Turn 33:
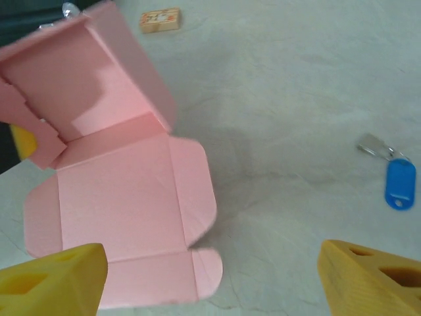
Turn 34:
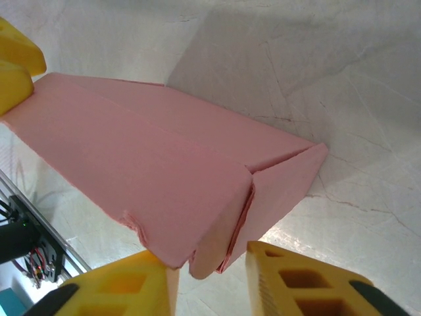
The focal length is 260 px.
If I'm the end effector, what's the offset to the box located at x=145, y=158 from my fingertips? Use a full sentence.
Getting the fingertips onto the box located at x=145, y=158 requires moving 1.0 inches left, 1.1 inches up and 0.8 inches forward.
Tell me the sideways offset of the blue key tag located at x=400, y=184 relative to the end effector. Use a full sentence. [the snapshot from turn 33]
To line the gripper up with the blue key tag located at x=400, y=184, it needs to move 6.7 inches right.
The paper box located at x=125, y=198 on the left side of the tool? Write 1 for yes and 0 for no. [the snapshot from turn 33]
1
